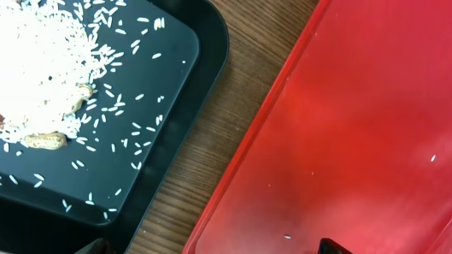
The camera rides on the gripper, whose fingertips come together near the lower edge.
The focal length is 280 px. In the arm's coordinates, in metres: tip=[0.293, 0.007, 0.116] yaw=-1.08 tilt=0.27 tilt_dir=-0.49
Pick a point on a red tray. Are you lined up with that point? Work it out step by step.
Red tray: at (359, 167)
Spot straight below the gripper: (178, 148)
Gap right in the image ~ 0.168 m
Gap up in the image ~ -0.027 m
Image right, in the arm's axes = (cos(yaw), sin(yaw)) = (cos(-1.08), sin(-1.08)) = (0.471, -0.882)
Image up, in the arm's axes = (-sin(yaw), cos(yaw)) = (0.882, 0.471)
Move = gap right * image right + gap up * image up = 0.168 * (0.471, -0.882) + (-0.027) * (0.882, 0.471) = (0.055, -0.161) m
Goal = tip + move = (0.293, 0.007) + (0.055, -0.161) = (0.348, -0.154) m
Distance to move = sqrt(0.055**2 + (-0.161)**2) = 0.170 m
Lined up (within 0.02 m)? 0.170 >= 0.02, so no
